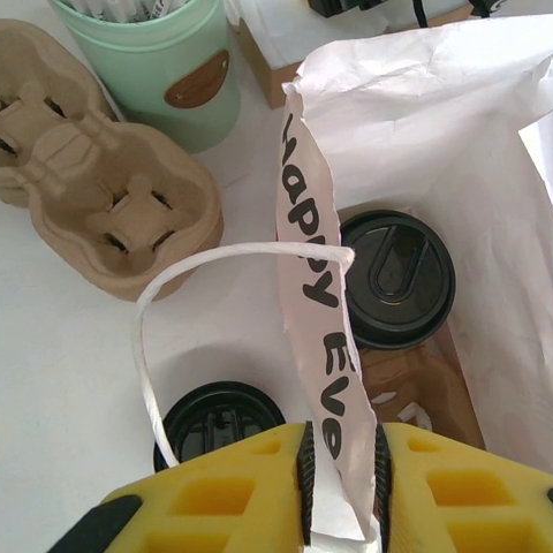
In the gripper's camera frame, the direction toward the mint-green cup is up.
To line up with the brown cardboard carrier @ [114, 195], the gripper must shift left.
Measured along the approach axis, the fingertips are short of the mint-green cup by 26 cm.
With the gripper as reference, the mint-green cup sits to the left.
